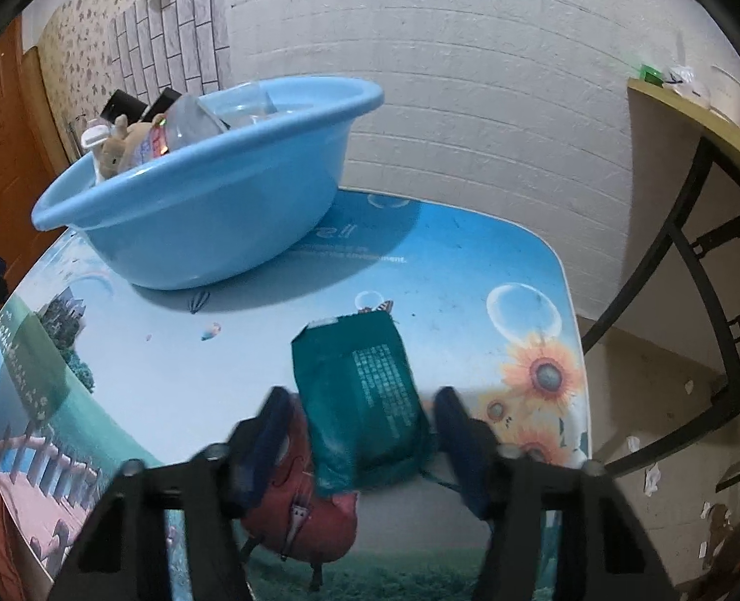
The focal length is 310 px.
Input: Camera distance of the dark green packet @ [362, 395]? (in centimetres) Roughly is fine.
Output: 12 cm
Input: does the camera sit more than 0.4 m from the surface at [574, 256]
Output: yep
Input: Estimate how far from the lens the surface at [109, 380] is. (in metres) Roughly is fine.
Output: 0.12 m
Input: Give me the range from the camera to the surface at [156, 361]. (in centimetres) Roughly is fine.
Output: 13 cm
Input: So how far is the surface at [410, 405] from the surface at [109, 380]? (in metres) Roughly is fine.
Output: 0.17 m
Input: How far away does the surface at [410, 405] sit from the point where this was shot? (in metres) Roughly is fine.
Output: 0.11 m
